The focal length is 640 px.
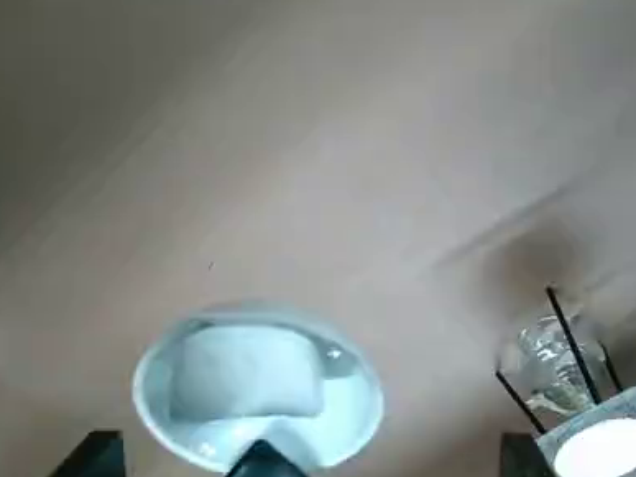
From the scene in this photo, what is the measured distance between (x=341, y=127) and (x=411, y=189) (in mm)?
79

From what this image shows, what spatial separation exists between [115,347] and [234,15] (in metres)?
0.30

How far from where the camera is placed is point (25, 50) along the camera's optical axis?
41.2cm

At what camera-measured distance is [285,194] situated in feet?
1.61

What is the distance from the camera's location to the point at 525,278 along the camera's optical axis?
562 mm

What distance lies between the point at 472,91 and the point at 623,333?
32.0 cm

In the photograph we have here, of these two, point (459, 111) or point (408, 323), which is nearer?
point (459, 111)

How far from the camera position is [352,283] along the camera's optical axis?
0.55 meters

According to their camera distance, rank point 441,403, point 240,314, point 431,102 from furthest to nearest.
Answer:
point 441,403 → point 431,102 → point 240,314

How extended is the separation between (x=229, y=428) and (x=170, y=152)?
0.787 ft

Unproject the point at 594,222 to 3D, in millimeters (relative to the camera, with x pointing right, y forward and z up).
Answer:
(237, 535, 13)

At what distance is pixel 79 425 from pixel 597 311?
502 millimetres

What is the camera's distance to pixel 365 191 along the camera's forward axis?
0.49 m

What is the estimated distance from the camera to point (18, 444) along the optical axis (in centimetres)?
61.6

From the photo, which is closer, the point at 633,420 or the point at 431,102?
the point at 431,102

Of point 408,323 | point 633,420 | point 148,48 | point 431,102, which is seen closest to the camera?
point 148,48

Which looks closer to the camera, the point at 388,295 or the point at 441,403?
the point at 388,295

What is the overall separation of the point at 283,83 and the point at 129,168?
0.419ft

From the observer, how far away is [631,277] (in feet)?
1.88

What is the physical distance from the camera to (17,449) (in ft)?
2.04

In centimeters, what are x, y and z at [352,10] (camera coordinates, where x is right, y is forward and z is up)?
(2.3, 41.7, 15.0)

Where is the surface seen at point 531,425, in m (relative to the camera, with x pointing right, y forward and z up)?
(0.232, 0.678, -0.202)

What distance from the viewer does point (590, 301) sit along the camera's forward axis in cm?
58.6
